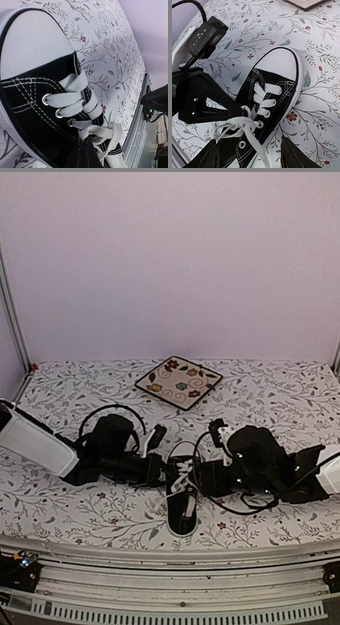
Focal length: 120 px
Operator: What planar move lines the claw up with the shoe at pixel [289, 91], no forward motion (cm)? Use a full sentence.
Robot: For a straight-on approach to the shoe at pixel [289, 91], shift the end effector 5.4cm to the right and 1.4cm up.
Operator: Determine the axial distance between the fingertips and the shoe at pixel [289, 91]. Use cm. Use a full sentence.
Robot: The forward distance from the fingertips along the tool axis to the shoe at pixel [289, 91] is 6.9cm.
